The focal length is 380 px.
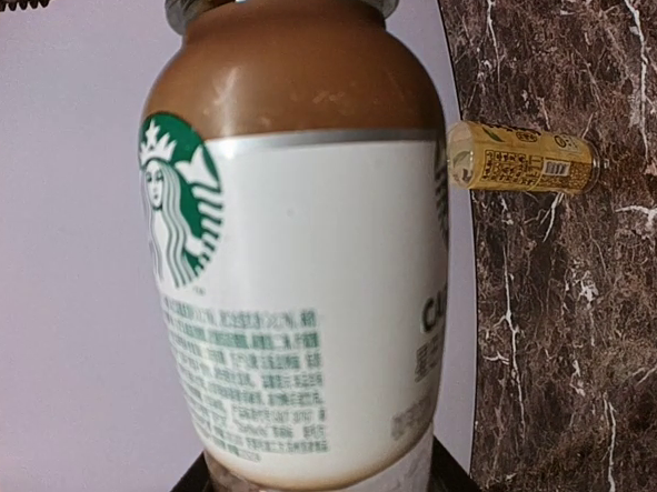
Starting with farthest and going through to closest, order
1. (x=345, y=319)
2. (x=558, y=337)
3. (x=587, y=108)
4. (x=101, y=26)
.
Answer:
(x=101, y=26)
(x=558, y=337)
(x=587, y=108)
(x=345, y=319)

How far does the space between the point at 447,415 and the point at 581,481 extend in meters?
0.296

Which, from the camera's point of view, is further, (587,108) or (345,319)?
(587,108)

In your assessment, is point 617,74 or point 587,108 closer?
point 617,74

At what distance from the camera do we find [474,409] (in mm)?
608

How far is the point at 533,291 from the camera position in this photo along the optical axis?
451 millimetres

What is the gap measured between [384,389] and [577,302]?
429 mm

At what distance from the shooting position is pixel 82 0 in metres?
0.529

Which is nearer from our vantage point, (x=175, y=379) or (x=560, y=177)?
(x=560, y=177)

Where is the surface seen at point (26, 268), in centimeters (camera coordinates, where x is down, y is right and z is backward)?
(3.8, -50.1, -49.4)

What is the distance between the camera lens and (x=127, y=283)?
20.88 inches

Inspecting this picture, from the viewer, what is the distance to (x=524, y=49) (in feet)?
1.369

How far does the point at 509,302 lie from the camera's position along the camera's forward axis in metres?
0.503

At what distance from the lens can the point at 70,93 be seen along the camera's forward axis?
0.520 metres

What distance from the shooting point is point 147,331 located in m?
0.532

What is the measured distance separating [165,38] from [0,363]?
64.8 centimetres

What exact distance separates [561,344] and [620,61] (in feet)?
1.068

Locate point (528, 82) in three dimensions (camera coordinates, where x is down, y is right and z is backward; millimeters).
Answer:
(-214, 265, -424)

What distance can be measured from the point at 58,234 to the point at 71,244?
3.2 cm

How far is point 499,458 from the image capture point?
0.498m

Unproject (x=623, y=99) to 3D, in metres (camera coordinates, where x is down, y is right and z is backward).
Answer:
(-0.144, 0.293, -0.281)

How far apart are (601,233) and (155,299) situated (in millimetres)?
598

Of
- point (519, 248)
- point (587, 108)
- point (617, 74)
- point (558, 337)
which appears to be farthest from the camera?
point (519, 248)
